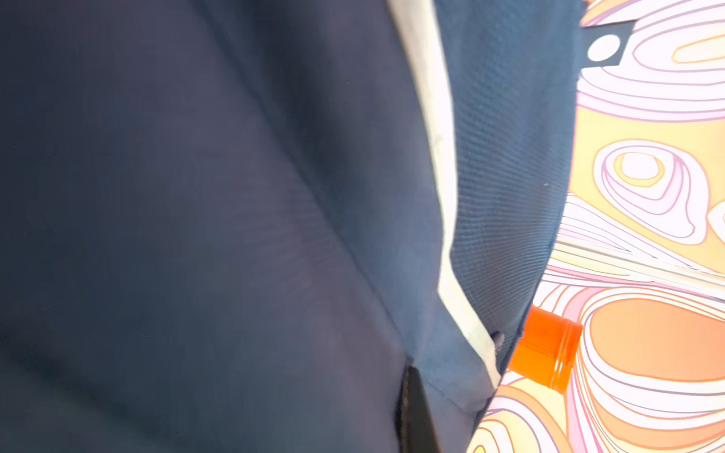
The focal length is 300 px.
distance from camera to the point at (598, 195) (cm): 59.5
range to the point at (717, 381) (cm): 52.4
farther object (the point at (673, 210) | the point at (718, 101)): point at (673, 210)
measured distance the point at (598, 195) to the point at (717, 381) (cm): 36.6
Euclidean distance the point at (673, 210) to the point at (718, 101) (cm): 22.3
